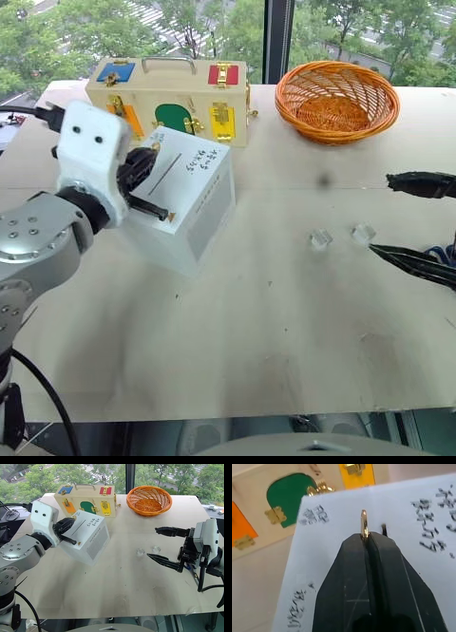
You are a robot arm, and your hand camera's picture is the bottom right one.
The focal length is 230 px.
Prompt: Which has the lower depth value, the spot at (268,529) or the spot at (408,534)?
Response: The nearer one is the spot at (408,534).

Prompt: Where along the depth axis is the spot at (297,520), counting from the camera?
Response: Roughly 15.8 cm.

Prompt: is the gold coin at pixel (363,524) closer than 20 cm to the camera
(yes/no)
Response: Yes.

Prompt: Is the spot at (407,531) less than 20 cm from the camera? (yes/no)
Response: Yes.

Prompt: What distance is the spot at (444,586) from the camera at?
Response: Somewhere near 10.7 cm.

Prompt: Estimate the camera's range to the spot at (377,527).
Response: It's roughly 13.9 cm from the lens.

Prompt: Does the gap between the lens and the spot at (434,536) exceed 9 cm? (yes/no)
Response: Yes.

